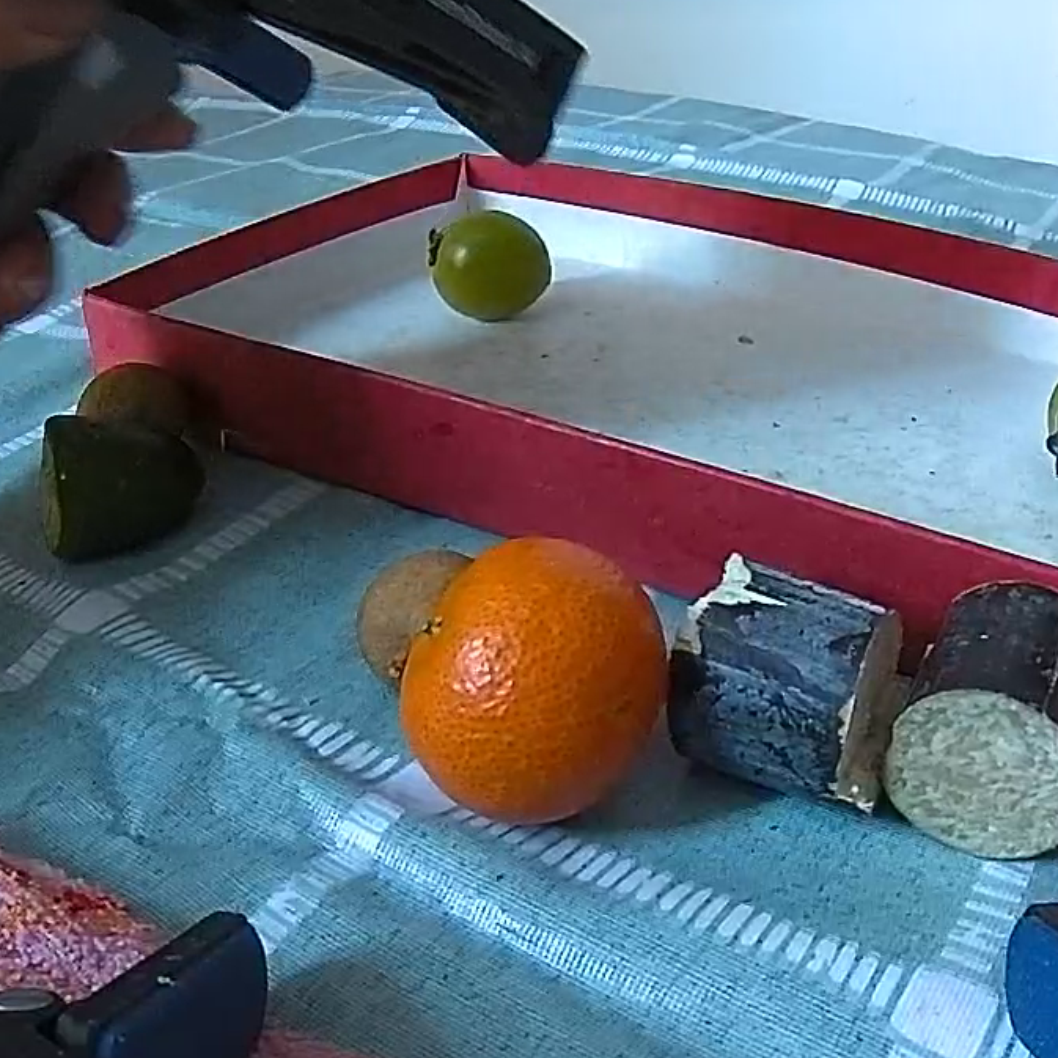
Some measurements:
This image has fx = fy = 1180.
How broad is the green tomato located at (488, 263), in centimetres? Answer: around 3.5 cm
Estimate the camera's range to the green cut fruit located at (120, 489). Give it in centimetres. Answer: around 23.5 cm
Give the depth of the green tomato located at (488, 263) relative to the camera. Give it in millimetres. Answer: around 321 mm
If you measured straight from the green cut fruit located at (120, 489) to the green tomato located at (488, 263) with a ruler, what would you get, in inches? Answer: around 5.3 in
